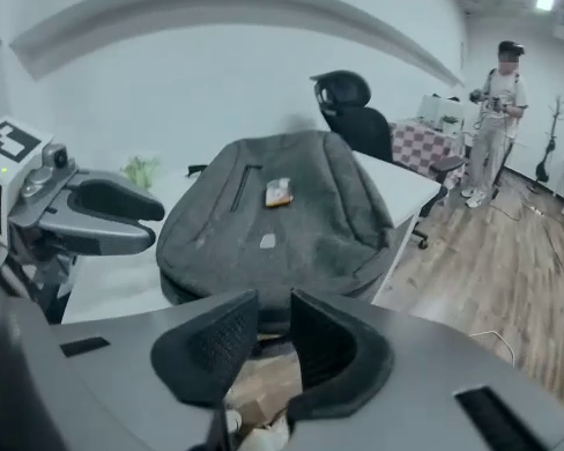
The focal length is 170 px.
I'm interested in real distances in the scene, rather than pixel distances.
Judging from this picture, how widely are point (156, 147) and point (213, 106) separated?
311 mm

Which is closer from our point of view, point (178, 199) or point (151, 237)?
point (151, 237)

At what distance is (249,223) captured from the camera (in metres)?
0.246

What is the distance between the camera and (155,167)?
488 millimetres

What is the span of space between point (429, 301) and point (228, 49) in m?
1.666

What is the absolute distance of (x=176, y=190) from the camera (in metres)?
0.442

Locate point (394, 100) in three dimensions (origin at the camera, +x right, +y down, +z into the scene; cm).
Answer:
(105.5, -111.7, 119.7)

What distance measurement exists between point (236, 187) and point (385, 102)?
1.617m

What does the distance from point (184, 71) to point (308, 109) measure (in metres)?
0.681

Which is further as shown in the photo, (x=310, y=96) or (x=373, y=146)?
(x=310, y=96)

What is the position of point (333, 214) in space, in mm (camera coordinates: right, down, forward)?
(70, -14, 232)

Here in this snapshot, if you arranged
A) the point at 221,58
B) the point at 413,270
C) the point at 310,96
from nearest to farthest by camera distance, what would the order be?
1. the point at 221,58
2. the point at 310,96
3. the point at 413,270

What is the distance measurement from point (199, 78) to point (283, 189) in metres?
0.705

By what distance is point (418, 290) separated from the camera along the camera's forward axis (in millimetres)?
883

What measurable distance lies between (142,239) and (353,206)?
0.792 ft

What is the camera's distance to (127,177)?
432 mm

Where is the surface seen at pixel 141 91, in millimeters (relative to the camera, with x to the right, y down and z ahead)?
(-566, -516, 454)

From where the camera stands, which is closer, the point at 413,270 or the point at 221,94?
the point at 221,94

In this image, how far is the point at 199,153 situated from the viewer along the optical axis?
2.377 feet

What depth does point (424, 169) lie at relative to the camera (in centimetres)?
120.9

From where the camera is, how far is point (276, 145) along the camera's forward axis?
393 millimetres

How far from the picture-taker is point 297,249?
20.4 cm

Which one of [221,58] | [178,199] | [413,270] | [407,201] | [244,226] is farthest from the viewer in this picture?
[413,270]
